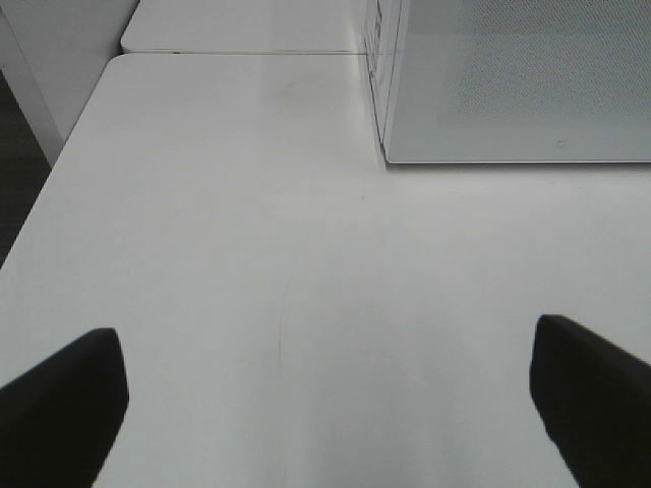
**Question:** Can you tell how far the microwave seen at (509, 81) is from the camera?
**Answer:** Approx. 46.2 cm.

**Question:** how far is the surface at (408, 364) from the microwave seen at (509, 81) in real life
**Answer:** Approx. 27.0 cm.

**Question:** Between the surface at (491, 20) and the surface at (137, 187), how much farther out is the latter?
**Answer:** Approx. 10.6 cm.

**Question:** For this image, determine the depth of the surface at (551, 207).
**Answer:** Approx. 50.9 cm.

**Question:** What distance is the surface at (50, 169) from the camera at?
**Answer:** Approx. 58.5 cm.

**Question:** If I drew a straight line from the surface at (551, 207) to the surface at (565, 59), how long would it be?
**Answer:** Approx. 14.4 cm.

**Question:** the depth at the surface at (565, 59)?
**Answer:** Approx. 44.6 cm.

